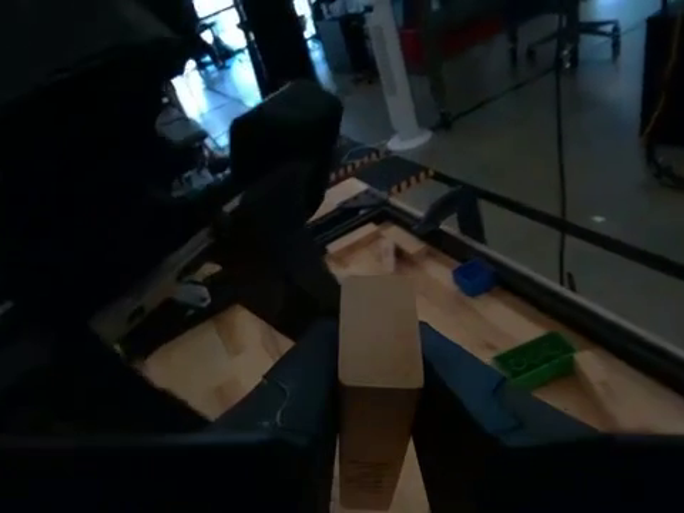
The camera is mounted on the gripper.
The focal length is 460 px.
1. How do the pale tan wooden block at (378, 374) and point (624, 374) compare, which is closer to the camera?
The pale tan wooden block at (378, 374) is nearer the lens.
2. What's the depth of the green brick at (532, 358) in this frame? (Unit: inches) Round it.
Estimated at 16 in.
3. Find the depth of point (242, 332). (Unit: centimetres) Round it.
About 58 cm from the camera.
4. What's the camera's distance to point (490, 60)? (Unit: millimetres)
Roughly 3462 mm from the viewpoint.
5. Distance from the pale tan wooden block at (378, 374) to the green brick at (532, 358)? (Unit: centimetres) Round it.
Best guess: 36 cm.
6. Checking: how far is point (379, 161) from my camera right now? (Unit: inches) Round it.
That's 114 in.
